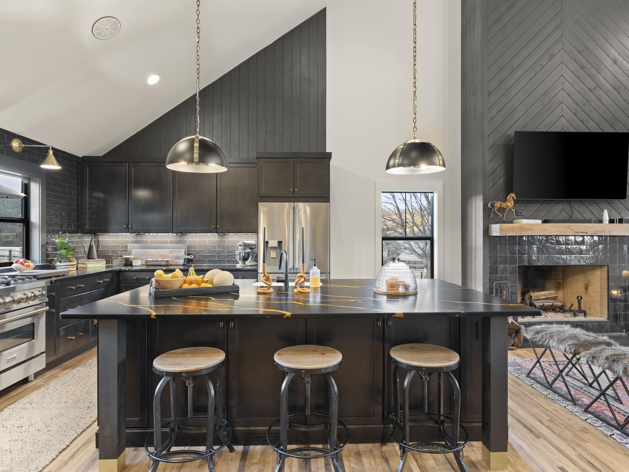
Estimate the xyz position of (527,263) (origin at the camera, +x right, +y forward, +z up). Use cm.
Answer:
(269, 466, -35)

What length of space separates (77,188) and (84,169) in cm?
28

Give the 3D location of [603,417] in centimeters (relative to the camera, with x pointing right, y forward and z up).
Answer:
(215, 275, -135)

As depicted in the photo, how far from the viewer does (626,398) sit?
3.08m

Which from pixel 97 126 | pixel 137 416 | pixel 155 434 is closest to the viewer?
pixel 155 434

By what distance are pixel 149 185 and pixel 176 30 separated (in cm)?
203

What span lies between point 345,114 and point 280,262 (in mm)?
2328

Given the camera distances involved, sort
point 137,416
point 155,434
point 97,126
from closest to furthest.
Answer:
point 155,434, point 137,416, point 97,126

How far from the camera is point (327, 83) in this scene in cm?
523

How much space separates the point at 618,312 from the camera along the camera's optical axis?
474cm

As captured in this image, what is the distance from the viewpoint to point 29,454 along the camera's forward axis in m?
2.23

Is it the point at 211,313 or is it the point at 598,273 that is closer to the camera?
the point at 211,313

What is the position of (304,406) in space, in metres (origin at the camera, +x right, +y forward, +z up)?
(-0.06, 2.36, -1.11)

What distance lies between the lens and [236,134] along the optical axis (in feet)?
17.2

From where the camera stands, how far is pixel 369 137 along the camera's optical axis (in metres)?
5.18

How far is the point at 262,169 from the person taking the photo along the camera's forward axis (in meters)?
4.74

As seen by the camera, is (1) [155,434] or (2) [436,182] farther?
(2) [436,182]

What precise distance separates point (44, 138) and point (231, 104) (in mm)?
2336

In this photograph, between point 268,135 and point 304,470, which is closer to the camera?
point 304,470

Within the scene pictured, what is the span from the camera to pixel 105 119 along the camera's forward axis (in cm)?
452

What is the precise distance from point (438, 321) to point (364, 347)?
0.53 meters

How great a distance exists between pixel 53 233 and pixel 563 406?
5628 mm

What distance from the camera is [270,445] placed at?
2127 millimetres
